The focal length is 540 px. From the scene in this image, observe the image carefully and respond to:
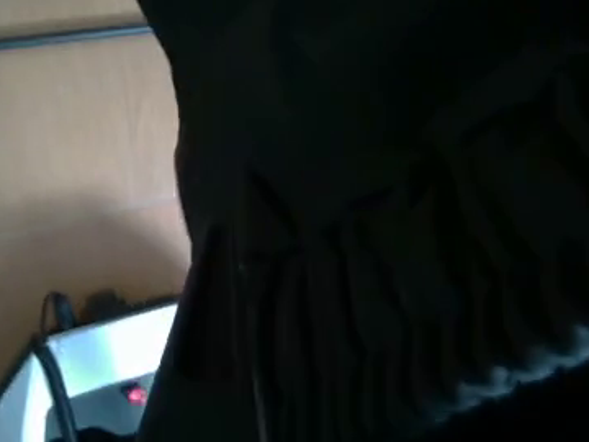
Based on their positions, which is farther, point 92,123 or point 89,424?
point 92,123

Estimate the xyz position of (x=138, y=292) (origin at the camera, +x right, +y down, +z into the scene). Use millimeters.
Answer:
(-312, 141, 1043)

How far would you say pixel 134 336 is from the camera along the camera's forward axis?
0.79m

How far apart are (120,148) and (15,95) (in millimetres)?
209

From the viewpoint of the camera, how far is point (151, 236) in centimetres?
105.5

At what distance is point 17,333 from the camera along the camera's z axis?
93.4 cm

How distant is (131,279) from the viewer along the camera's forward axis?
3.400 feet

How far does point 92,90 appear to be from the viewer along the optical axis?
39.11 inches

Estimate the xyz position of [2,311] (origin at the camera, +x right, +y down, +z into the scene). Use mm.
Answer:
(-535, 166, 922)

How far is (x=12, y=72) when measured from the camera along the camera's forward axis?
0.93 metres

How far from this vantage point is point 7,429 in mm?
710

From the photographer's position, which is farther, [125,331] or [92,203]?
[92,203]

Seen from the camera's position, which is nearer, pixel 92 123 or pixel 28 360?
pixel 28 360

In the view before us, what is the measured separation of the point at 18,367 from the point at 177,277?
40.2 cm

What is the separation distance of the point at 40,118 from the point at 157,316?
0.45 metres

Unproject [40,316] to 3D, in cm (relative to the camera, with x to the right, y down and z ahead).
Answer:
(-47.7, 17.9, 95.3)

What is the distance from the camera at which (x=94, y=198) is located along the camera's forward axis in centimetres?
100.1

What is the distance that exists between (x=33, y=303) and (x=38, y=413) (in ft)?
0.92

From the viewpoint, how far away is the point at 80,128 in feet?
3.24

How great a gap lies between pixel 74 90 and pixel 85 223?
25.1 centimetres

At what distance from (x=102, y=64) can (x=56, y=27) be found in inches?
4.07
